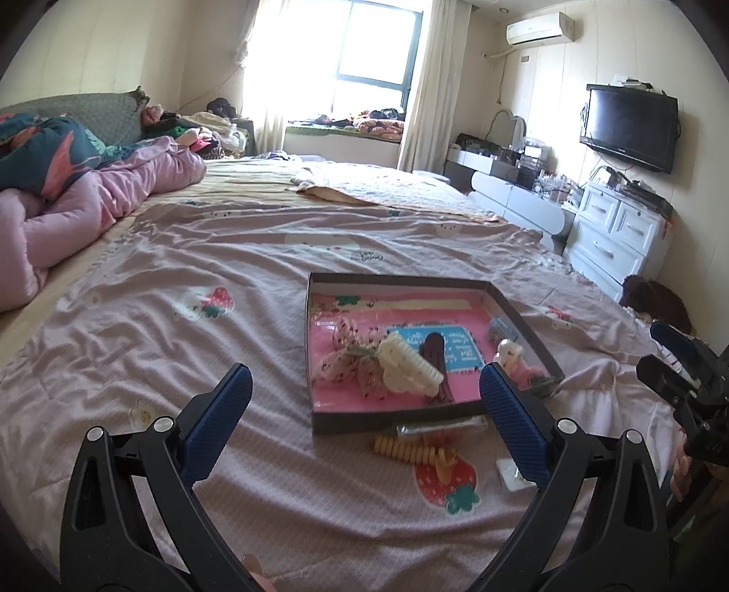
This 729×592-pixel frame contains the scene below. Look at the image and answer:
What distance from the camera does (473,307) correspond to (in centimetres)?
44.0

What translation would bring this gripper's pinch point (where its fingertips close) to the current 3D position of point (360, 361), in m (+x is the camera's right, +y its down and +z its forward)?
(-0.003, 0.038, 0.150)

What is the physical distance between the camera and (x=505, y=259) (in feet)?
2.10

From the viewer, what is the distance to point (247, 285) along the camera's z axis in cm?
38.6

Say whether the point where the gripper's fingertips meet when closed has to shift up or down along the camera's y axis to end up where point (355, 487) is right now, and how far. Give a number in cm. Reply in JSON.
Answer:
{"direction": "down", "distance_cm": 11.9}

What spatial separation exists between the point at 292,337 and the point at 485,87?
3.40 meters

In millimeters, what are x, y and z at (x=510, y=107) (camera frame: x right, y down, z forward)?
(1489, -1847, 2110)

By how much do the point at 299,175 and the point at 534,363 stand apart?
1.19 meters

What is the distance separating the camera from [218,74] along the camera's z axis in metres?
1.90

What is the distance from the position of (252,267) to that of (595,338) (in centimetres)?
63.8

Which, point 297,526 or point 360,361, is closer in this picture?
point 297,526

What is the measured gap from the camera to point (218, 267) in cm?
41.2

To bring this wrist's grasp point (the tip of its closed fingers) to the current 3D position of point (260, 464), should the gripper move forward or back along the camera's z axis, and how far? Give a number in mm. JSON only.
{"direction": "forward", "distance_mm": 49}

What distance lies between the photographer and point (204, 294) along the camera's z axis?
35.6 centimetres

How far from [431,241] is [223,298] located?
48.3cm

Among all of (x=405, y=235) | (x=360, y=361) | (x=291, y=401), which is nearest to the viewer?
(x=291, y=401)

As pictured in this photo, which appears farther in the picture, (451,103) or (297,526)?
(451,103)

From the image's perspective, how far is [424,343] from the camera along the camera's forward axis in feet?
1.08

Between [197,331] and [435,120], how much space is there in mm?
2939

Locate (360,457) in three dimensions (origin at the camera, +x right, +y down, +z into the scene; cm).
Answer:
(-0.3, 14.3, 20.8)

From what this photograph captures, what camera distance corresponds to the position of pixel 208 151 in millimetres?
1627

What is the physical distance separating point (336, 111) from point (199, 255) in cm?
305.0

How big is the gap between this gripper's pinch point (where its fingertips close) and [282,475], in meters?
0.13

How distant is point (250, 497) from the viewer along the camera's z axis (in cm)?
14.8

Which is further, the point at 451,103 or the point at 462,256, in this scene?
the point at 451,103

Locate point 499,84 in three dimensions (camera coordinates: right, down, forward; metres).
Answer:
(1.475, -2.234, 2.162)

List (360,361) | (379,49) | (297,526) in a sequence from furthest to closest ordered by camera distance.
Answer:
(379,49) > (360,361) > (297,526)
